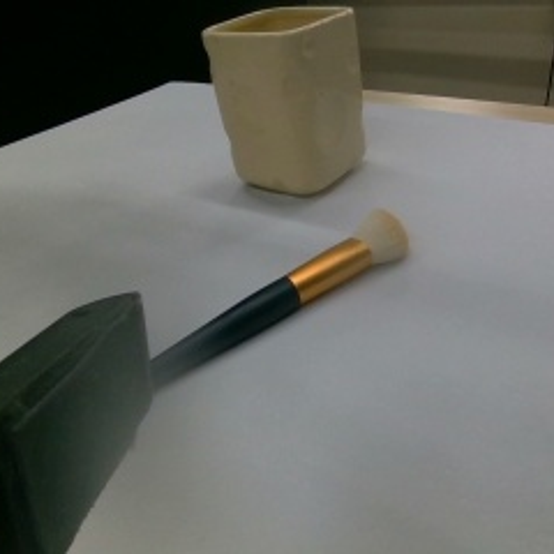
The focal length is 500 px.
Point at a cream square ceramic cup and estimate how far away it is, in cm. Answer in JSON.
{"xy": [285, 49], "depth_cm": 28.8}
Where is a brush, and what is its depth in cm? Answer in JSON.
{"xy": [375, 248], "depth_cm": 26.6}
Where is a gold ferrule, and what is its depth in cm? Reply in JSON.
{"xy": [342, 259], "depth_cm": 26.0}
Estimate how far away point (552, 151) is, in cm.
36.7
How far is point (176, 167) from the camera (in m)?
0.421
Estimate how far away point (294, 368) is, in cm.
22.0
